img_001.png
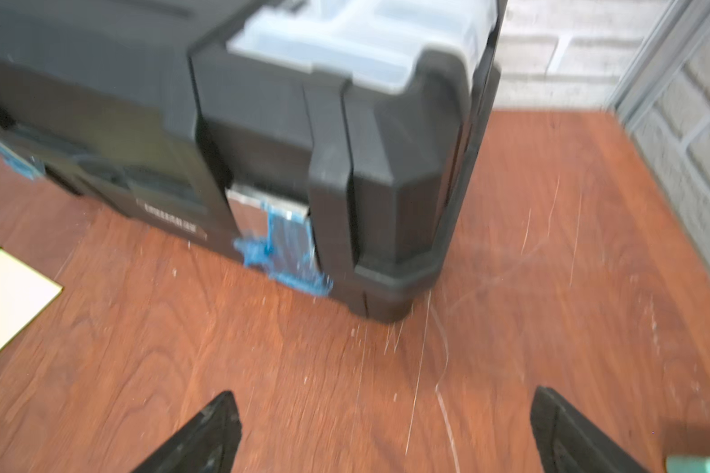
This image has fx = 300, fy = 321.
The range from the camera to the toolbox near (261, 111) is 13 cm.
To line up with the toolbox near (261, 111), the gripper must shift left.
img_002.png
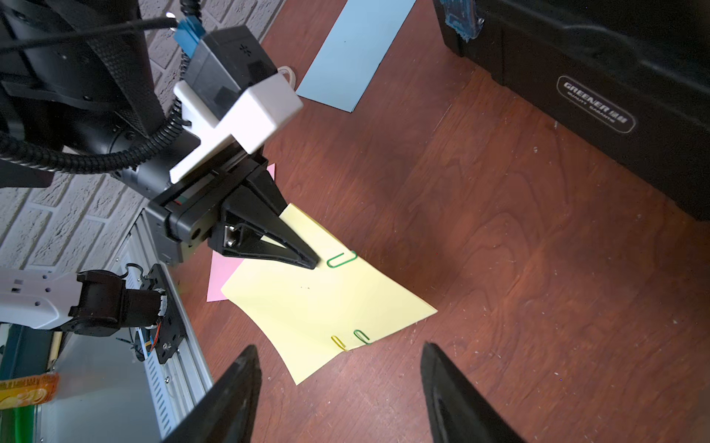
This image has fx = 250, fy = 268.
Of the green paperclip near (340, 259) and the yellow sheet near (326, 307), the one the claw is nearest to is the green paperclip.
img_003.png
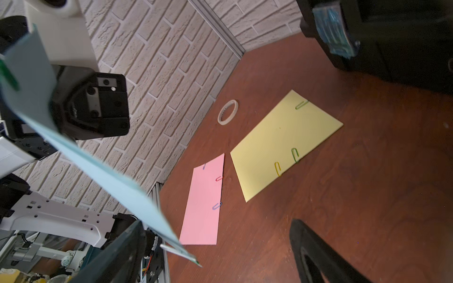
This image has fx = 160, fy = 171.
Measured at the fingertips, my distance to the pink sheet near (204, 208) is 33 cm.
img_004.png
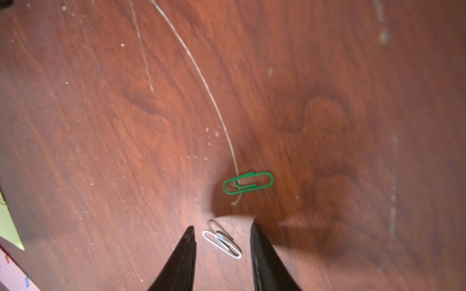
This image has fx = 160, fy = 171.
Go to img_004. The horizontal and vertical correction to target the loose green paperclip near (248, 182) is 1 cm right and 3 cm up.
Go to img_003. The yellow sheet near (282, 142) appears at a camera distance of 31 cm.
